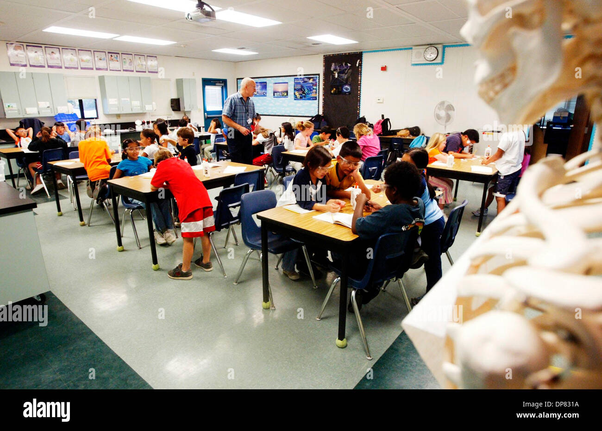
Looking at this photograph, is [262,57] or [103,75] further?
[262,57]

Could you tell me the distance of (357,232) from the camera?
2.16m

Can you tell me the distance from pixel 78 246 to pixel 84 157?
1241 millimetres

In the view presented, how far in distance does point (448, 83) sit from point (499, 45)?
8544 mm

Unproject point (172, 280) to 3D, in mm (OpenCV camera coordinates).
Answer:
(-1143, 576, 3201)

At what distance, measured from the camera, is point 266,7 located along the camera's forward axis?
197 inches

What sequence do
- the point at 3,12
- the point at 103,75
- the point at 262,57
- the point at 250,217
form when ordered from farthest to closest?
the point at 262,57, the point at 103,75, the point at 3,12, the point at 250,217

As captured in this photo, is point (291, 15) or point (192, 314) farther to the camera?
point (291, 15)

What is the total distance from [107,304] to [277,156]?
397 centimetres

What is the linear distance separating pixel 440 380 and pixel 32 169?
24.9 feet

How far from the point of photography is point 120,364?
2.16m

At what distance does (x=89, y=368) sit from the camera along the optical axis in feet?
6.99

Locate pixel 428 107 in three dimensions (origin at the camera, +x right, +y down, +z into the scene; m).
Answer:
(2.97, -2.52, 8.41)

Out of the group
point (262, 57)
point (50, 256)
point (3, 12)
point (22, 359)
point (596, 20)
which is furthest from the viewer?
point (262, 57)

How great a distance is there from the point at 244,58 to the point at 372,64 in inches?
168

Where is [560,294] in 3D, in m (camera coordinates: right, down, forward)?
(0.24, 0.07, 0.33)

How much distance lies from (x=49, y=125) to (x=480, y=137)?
9.86 m

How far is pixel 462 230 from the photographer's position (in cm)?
439

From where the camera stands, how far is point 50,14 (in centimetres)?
532

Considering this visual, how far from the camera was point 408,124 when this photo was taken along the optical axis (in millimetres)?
8820

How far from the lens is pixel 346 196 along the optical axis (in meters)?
3.16

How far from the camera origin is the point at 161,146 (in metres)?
5.47

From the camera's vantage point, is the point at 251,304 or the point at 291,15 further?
the point at 291,15
